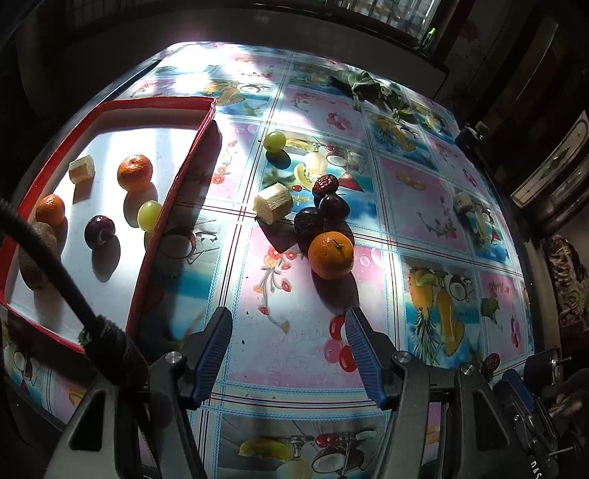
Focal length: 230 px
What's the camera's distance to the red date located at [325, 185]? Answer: 8.5 in.
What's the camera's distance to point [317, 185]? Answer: 8.6 in.
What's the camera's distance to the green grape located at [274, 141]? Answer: 9.3 in.
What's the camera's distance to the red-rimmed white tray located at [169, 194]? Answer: 6.3 in.
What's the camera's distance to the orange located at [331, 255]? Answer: 6.5 in.
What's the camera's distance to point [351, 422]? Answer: 5.1 in.
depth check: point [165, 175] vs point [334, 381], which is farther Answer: Point [165, 175].
